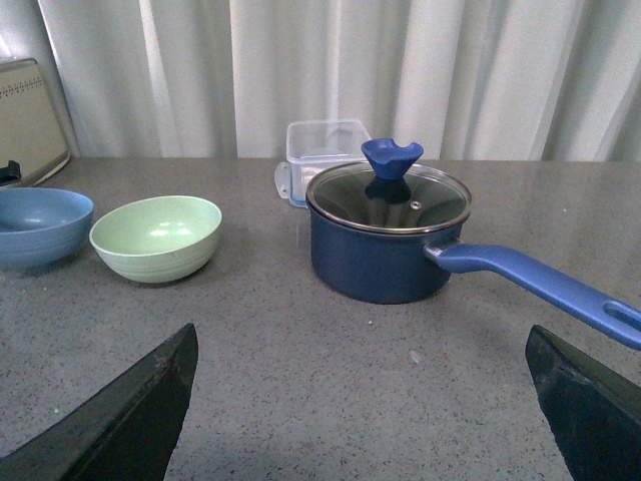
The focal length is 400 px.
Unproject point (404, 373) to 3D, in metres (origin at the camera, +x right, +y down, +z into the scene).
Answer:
(0.068, 0.105, 0.327)

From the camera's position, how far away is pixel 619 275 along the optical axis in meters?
0.452

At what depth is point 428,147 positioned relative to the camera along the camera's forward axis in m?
0.772

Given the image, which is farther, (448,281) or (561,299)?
(448,281)

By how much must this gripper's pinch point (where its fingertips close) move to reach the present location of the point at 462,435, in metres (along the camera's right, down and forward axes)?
(0.092, 0.111, 0.179)

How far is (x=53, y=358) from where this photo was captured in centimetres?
34.0

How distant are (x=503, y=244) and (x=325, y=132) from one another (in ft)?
1.315

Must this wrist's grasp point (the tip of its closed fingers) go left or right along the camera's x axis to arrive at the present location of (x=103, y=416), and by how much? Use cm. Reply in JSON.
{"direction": "left", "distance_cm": 4.5}

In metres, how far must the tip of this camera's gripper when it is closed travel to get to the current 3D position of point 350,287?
0.302

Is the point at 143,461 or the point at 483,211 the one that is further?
the point at 483,211

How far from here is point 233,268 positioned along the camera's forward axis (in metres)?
0.456

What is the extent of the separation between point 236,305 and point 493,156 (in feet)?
2.026

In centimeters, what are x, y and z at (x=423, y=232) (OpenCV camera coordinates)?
(9.0, -1.1, 35.1)

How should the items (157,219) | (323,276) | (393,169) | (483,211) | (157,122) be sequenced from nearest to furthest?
(393,169), (323,276), (157,219), (483,211), (157,122)

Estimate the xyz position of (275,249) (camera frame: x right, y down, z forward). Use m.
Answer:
(-0.055, 0.004, 0.491)

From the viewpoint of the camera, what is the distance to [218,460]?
0.864 ft

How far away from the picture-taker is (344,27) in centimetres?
65.7

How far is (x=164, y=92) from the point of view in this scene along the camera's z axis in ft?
2.327

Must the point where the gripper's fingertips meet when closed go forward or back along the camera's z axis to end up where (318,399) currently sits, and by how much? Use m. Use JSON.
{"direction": "forward", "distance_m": 0.204}

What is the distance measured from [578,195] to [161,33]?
0.730m

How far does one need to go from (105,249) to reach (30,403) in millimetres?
160

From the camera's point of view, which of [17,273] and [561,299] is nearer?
[561,299]

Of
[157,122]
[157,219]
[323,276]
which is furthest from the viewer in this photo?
[157,122]

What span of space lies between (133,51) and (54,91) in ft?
0.545

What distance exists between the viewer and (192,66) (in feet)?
2.274

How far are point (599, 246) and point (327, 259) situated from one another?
0.364 meters

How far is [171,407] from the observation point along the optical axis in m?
0.085
